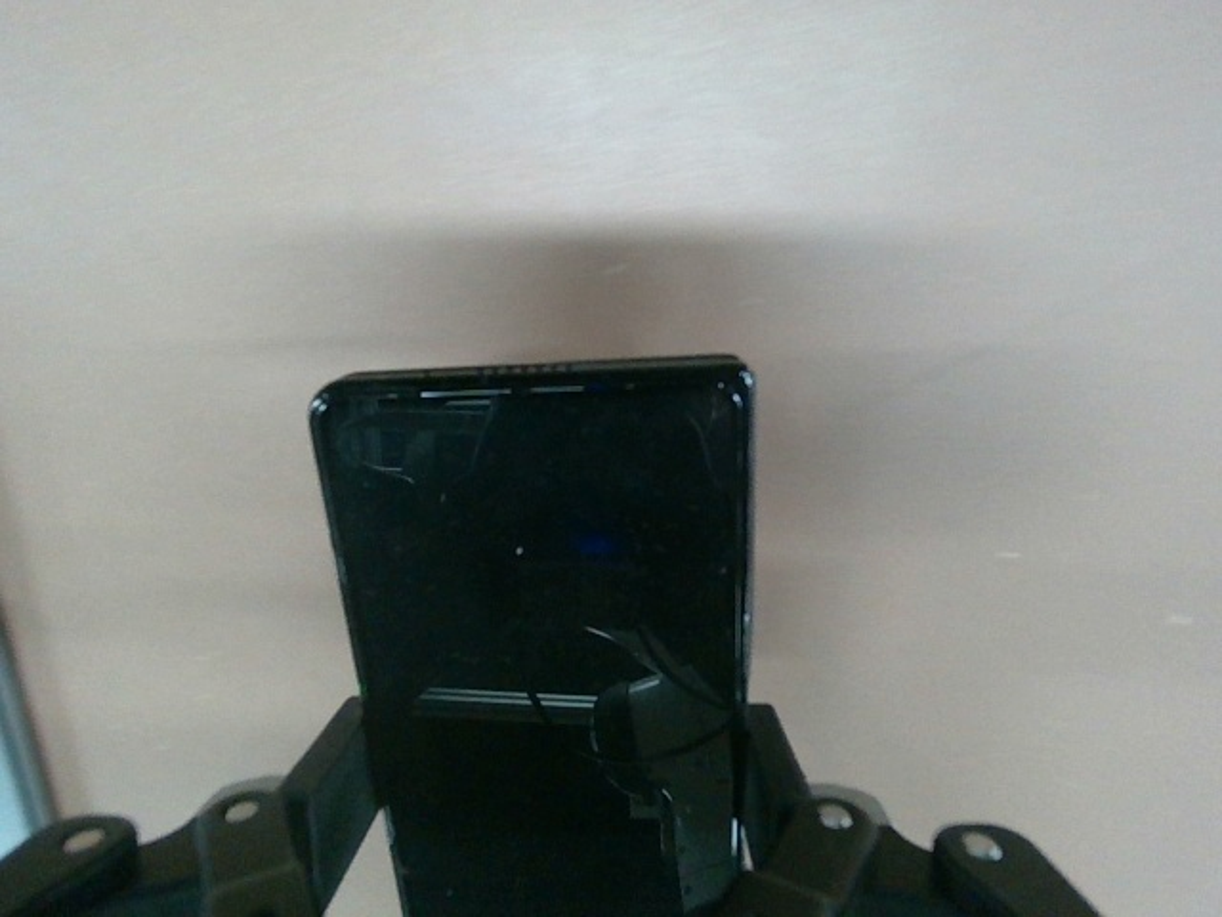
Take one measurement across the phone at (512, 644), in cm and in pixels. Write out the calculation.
True span: about 6.9 cm
Endpoints: (355, 652), (748, 633)
Apparent span = sqrt((748 - 355)^2 + (652 - 633)^2) = 393 px
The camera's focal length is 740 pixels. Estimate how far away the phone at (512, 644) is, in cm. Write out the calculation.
Distance from the camera = focal length * true span / apparent span = 740 * 6.9 / 393 = 13.0 cm
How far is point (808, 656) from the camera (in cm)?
22.0
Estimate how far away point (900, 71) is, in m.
0.168
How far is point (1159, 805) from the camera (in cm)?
23.2
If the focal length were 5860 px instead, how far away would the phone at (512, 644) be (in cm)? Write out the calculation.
Distance from the camera = focal length * true span / apparent span = 5860 * 6.9 / 393 = 102.9 cm
